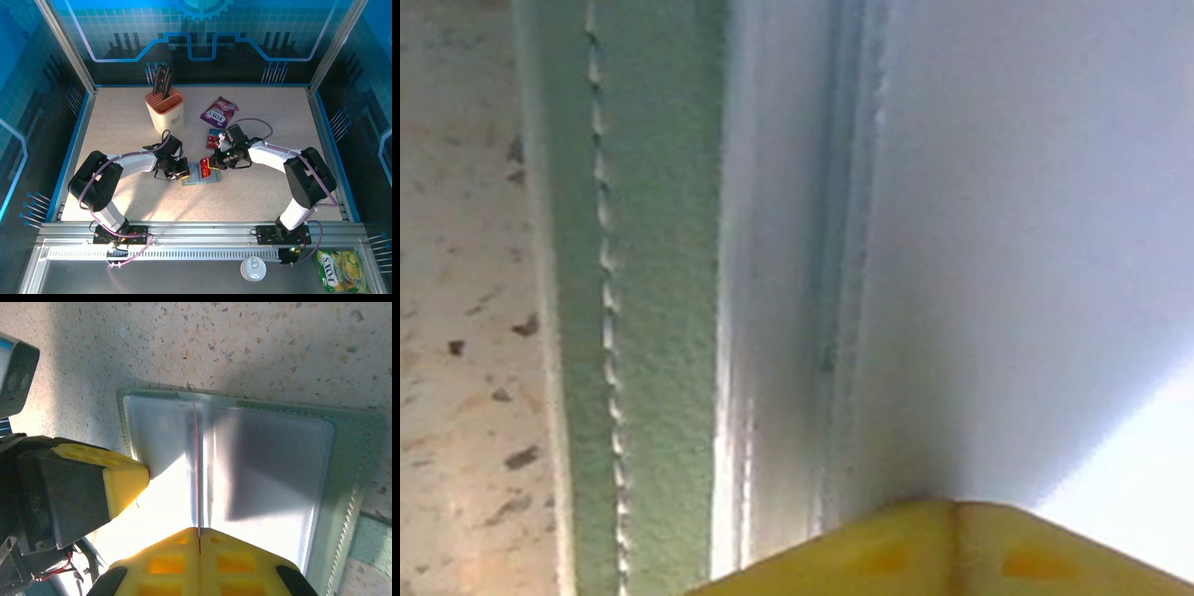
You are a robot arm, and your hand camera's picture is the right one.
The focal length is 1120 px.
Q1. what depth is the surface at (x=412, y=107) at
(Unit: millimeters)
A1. Approximately 68 millimeters.

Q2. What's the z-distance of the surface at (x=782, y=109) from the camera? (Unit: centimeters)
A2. Approximately 7.1 centimeters.

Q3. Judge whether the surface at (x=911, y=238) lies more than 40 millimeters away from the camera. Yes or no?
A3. Yes.

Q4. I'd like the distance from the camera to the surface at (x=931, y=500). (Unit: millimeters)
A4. Approximately 93 millimeters.

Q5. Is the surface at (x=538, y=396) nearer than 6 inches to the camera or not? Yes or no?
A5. Yes.

